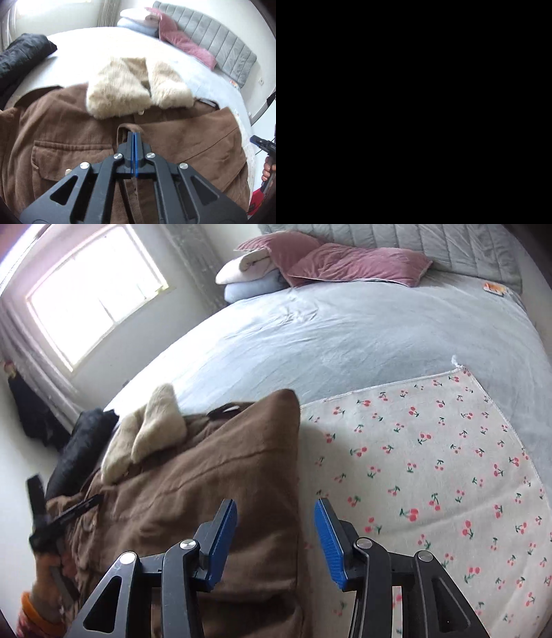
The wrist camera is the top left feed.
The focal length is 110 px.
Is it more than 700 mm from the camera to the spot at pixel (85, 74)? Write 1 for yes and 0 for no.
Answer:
0
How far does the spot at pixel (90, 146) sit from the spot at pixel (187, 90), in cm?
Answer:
I get 22.7 cm.
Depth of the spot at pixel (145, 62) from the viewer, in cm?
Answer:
Estimated at 29.5 cm.
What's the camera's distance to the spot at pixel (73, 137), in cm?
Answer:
12.8 cm from the camera.
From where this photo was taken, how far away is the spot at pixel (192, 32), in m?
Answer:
The camera is 1.001 m from the spot at pixel (192, 32).
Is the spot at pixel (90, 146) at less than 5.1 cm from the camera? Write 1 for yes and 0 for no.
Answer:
0
